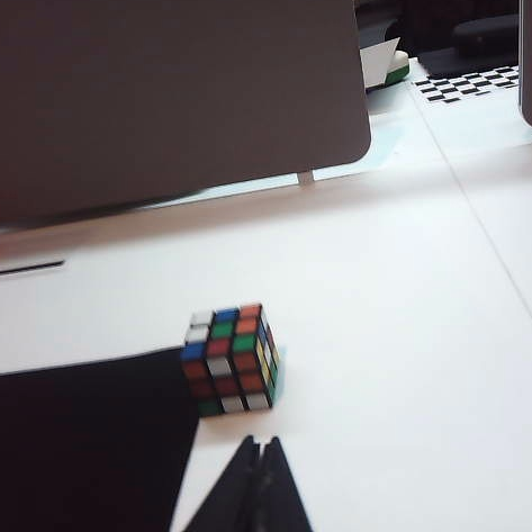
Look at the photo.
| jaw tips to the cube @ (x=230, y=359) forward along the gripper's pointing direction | 0.206 m |
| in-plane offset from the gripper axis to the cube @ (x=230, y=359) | Left 0.053 m; down 0.164 m |
